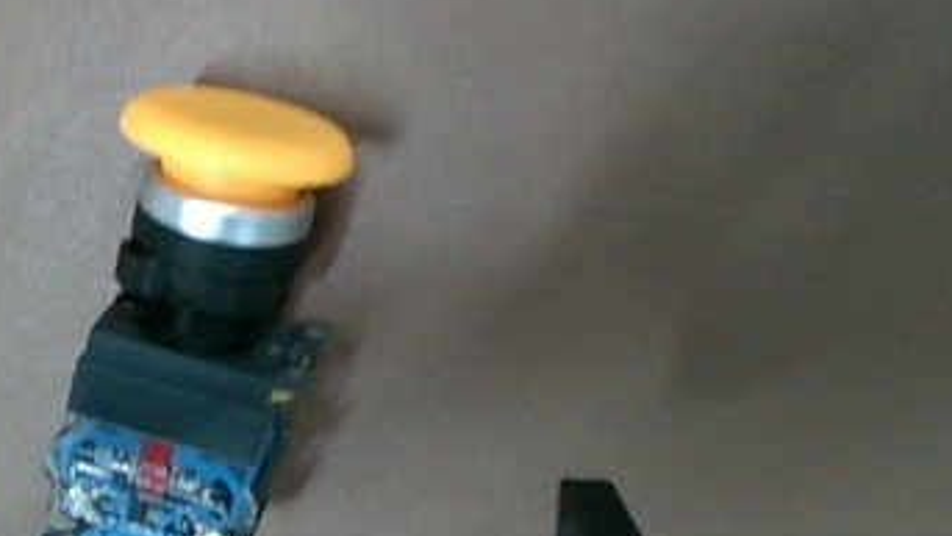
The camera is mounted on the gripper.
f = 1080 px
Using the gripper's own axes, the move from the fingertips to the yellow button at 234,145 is 3 mm to the left, 54 mm up and 9 mm forward.
